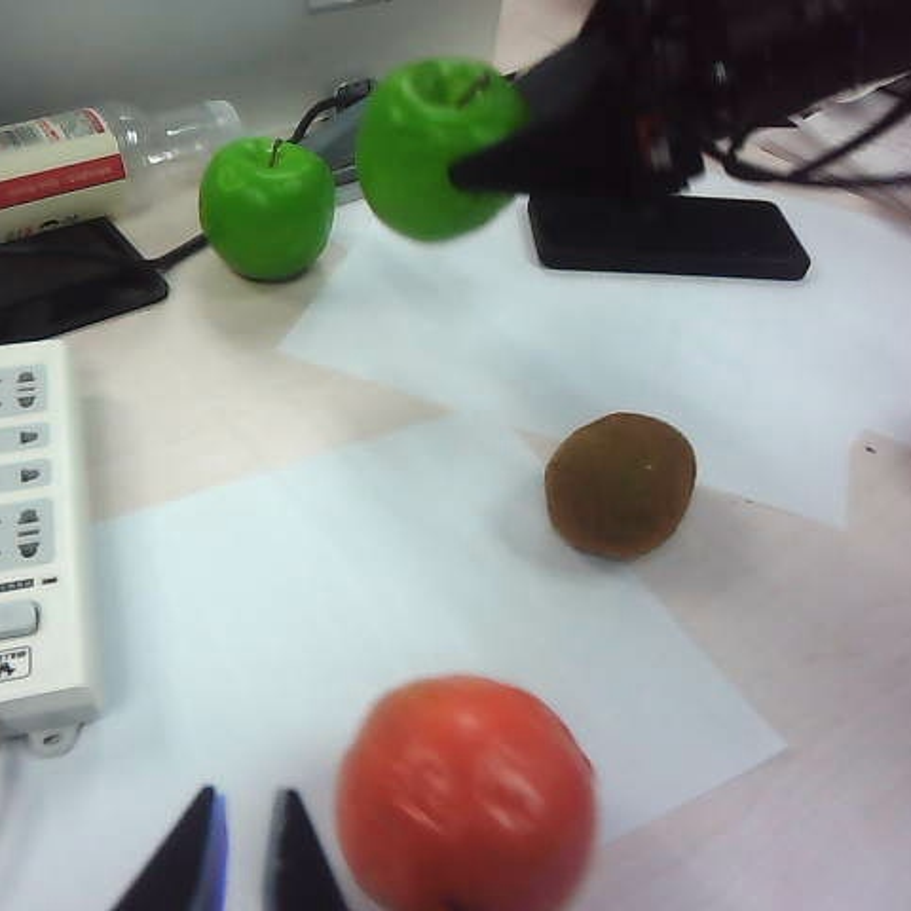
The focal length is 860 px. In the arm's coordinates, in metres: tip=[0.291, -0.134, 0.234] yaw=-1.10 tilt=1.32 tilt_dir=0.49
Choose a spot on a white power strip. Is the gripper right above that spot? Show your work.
White power strip: at (10, 541)
Going straight down, the gripper lands: below the image
Error right in the image ≈ -0.125 m
Error up in the image ≈ 0.179 m
Image right, in the arm's axes = (cos(yaw), sin(yaw)) = (cos(-1.10), sin(-1.10)) = (0.454, -0.891)
Image up, in the arm's axes = (-sin(yaw), cos(yaw)) = (0.891, 0.454)
Move = error right × image right + error up × image up = -0.125 × (0.454, -0.891) + 0.179 × (0.891, 0.454) = (0.103, 0.193) m
New position = tip + move = (0.291, -0.134) + (0.103, 0.193) = (0.394, 0.059) m
Distance to move = √(0.103² + 0.193²) = 0.219 m
Lined up (within 0.02 m)? 0.219 ≥ 0.02, so no
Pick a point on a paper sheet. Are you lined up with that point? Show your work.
Paper sheet: at (336, 572)
Going straight down, the gripper lands: below the image
Error right in the image ≈ 0.002 m
Error up in the image ≈ 0.198 m
Image right, in the arm's axes = (cos(yaw), sin(yaw)) = (cos(-1.10), sin(-1.10)) = (0.454, -0.891)
Image up, in the arm's axes = (-sin(yaw), cos(yaw)) = (0.891, 0.454)
Move = error right × image right + error up × image up = 0.002 × (0.454, -0.891) + 0.198 × (0.891, 0.454) = (0.177, 0.088) m
New position = tip + move = (0.291, -0.134) + (0.177, 0.088) = (0.468, -0.046) m
Distance to move = √(0.177² + 0.088²) = 0.198 m
Lined up (within 0.02 m)? 0.198 ≥ 0.02, so no
